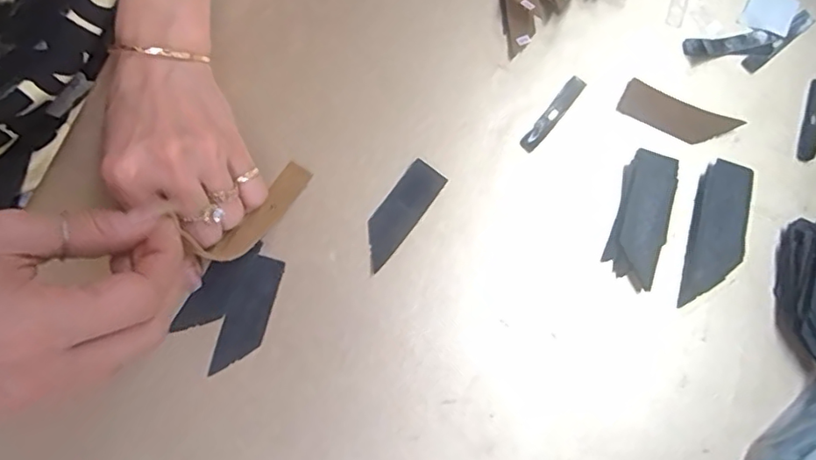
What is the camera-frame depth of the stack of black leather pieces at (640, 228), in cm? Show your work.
Edges: (670, 157), (637, 290)
Real span parallel to the image plane ≈ 7.6 cm
Span in the image = √((670 − 637)² + (290 − 157)²) = 137 px
Focal length ≈ 550 px
Distance = focal length × real span ÷ span in the image = 550 × 7.6 ÷ 137 = 30.5 cm
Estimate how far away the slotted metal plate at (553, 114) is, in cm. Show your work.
Edges: (581, 79), (524, 149)
Real span parallel to the image plane ≈ 5.4 cm
Span in the image = √((581 − 524)² + (149 − 79)²) = 90 px
Distance = focal length × real span ÷ span in the image = 550 × 5.4 ÷ 90 = 33.0 cm
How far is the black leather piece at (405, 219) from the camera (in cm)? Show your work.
Edges: (443, 175), (370, 271)
Real span parallel to the image plane ≈ 6.8 cm
Span in the image = √((443 − 370)² + (271 − 175)²) = 121 px
Distance = focal length × real span ÷ span in the image = 550 × 6.8 ÷ 121 = 30.9 cm
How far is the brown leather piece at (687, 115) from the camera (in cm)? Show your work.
Edges: (627, 82), (740, 127)
Real span parallel to the image plane ≈ 7.1 cm
Span in the image = √((740 − 627)² + (127 − 82)²) = 122 px
Distance = focal length × real span ÷ span in the image = 550 × 7.1 ÷ 122 = 32.0 cm
